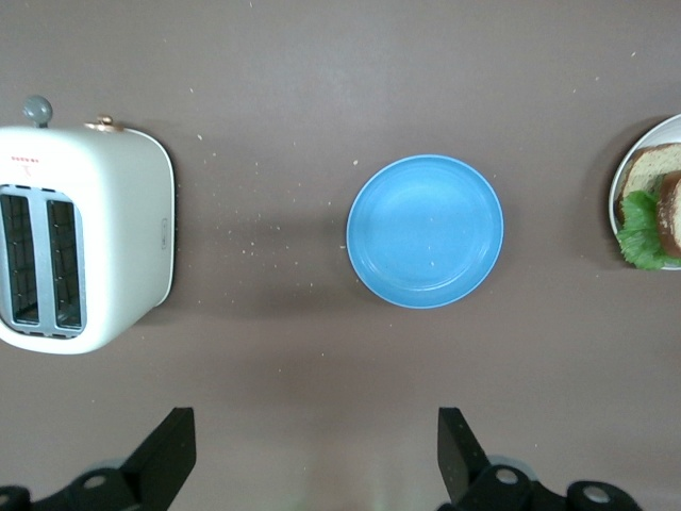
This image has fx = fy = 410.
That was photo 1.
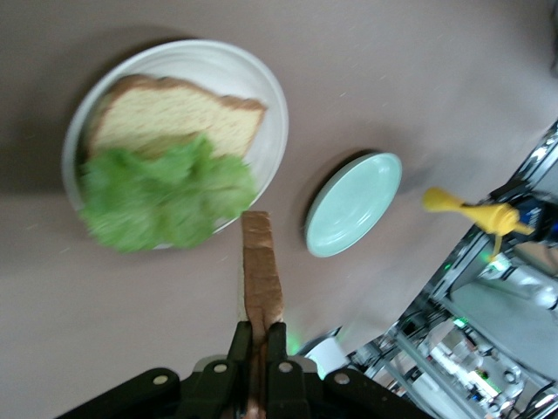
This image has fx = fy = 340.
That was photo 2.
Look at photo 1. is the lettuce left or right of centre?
right
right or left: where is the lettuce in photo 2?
left
